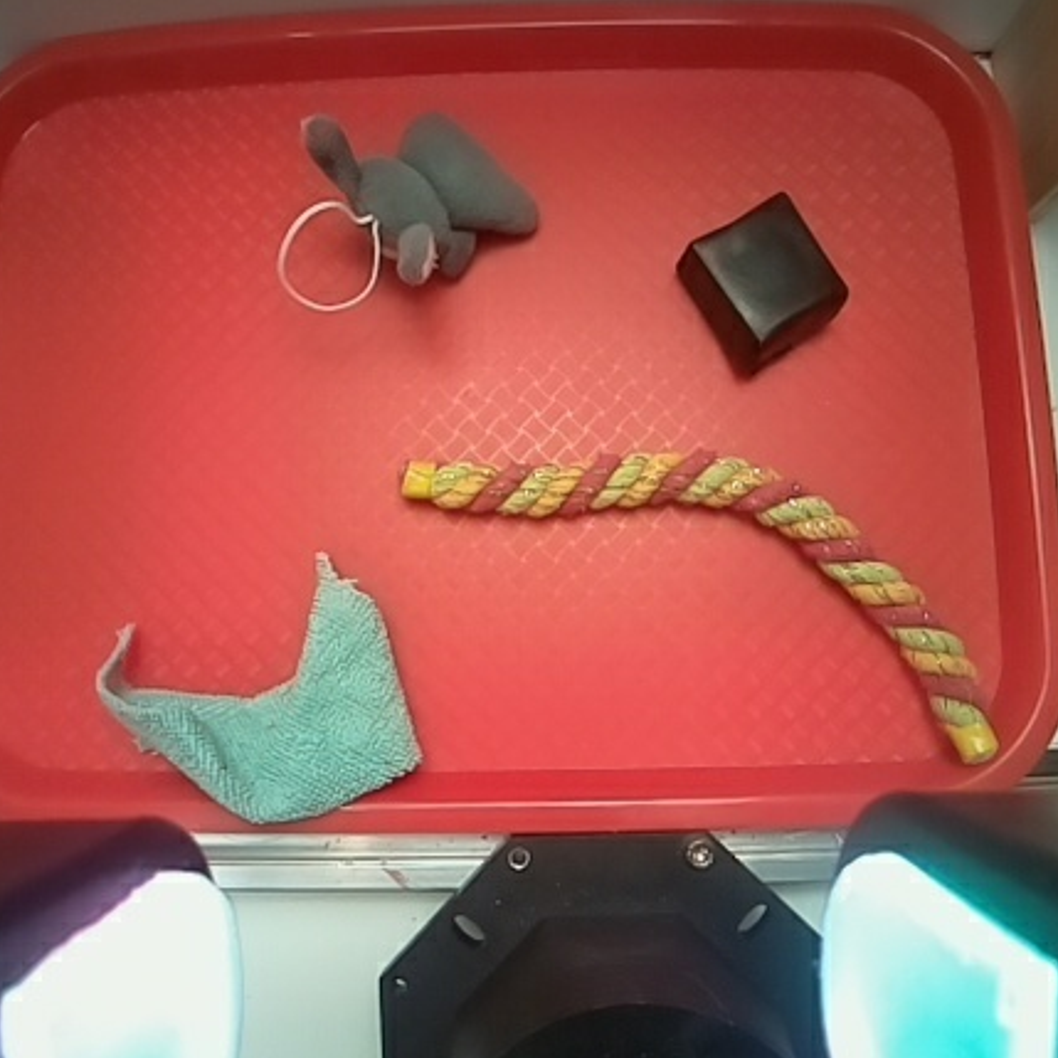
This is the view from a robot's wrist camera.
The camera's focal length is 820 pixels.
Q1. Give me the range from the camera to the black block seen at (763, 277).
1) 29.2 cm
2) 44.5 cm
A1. 1)

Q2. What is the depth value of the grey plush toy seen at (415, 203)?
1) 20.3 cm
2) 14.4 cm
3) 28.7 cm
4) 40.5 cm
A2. 3)

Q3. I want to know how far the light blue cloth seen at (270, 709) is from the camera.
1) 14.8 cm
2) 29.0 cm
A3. 2)

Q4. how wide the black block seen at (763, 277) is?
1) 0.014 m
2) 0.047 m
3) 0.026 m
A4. 2)

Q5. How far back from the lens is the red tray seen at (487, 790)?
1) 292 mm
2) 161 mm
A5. 1)

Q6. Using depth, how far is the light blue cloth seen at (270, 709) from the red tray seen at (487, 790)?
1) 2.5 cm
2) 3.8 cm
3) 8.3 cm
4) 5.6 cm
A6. 3)

